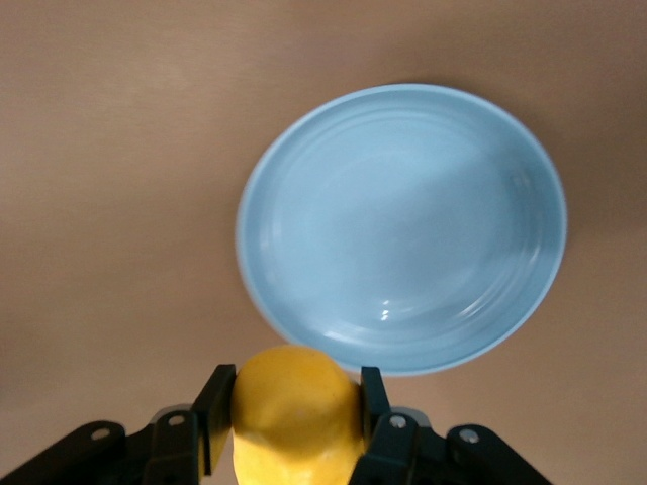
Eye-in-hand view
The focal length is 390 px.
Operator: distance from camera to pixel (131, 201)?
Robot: 27.3 cm, roughly.
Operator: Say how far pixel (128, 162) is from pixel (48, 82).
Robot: That's roughly 6.5 cm.
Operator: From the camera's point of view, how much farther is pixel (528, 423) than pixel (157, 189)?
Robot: Approximately 6.2 cm.
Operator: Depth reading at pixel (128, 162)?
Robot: That's 26.0 cm.
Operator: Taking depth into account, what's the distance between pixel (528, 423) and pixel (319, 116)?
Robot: roughly 30.5 cm
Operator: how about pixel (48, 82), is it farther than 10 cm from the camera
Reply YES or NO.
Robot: YES
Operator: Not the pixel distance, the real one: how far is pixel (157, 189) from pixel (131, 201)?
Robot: They're about 2.3 cm apart.
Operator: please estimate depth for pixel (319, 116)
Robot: The camera is 22.2 cm from pixel (319, 116).
